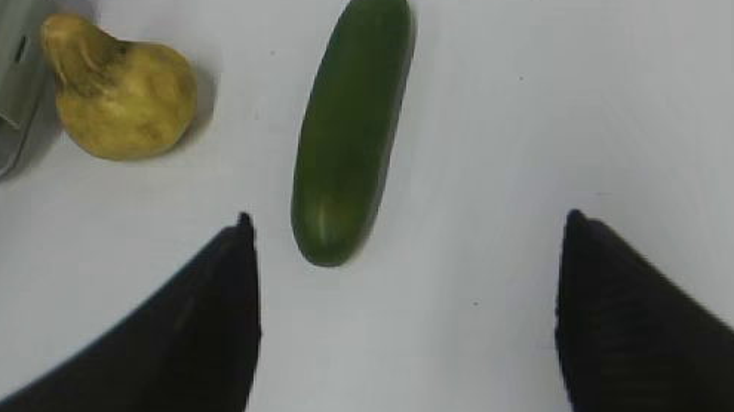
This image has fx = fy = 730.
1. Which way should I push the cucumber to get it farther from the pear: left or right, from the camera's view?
Right
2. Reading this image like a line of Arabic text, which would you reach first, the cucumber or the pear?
The cucumber
